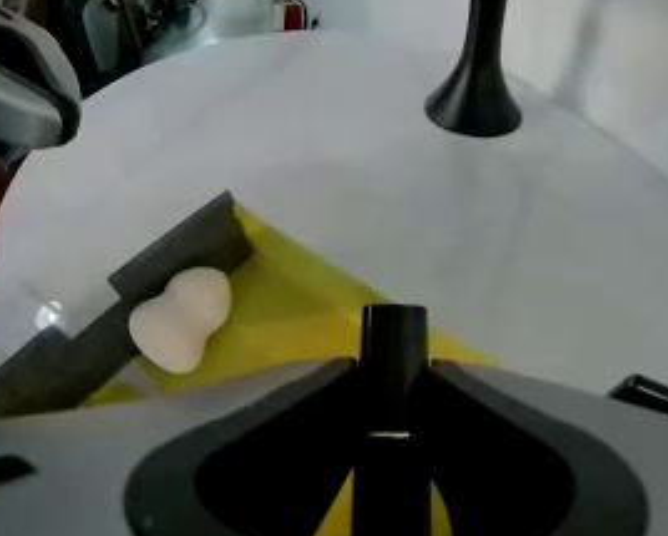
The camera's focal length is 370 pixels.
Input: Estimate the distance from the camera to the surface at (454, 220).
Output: 0.254m
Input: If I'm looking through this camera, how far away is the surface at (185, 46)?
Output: 2.414m
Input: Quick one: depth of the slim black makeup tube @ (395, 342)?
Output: 0.118m
